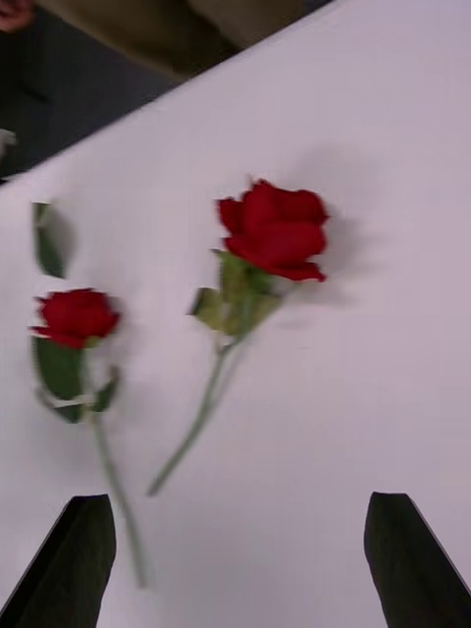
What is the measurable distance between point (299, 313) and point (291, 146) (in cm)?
14.5

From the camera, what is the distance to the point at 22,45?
209.9 cm

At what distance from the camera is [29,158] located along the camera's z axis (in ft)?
6.344

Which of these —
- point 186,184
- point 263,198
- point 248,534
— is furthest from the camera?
point 186,184

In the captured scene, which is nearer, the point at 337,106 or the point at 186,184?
the point at 337,106

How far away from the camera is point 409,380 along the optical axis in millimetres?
264

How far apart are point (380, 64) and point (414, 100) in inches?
1.77

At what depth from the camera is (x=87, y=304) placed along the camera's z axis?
391 millimetres

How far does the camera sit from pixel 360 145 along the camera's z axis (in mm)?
298

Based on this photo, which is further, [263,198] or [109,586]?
[109,586]

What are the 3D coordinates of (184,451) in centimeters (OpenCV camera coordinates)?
(-4.3, 12.8, 36.0)

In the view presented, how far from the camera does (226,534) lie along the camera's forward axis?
0.329 metres

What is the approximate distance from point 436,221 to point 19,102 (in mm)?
2452

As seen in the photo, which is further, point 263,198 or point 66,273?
point 66,273

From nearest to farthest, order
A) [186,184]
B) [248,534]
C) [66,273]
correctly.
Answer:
[248,534] → [186,184] → [66,273]

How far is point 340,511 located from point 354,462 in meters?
0.038

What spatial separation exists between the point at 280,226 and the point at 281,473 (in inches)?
7.59

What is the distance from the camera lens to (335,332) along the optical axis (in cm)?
29.5

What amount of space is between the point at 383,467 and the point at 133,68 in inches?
70.72

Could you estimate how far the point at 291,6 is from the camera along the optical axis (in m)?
0.634

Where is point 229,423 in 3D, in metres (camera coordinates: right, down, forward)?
(-0.001, 0.095, 0.338)

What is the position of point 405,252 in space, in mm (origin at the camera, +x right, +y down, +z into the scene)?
(125, -45, 273)

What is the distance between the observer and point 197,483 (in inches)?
13.74
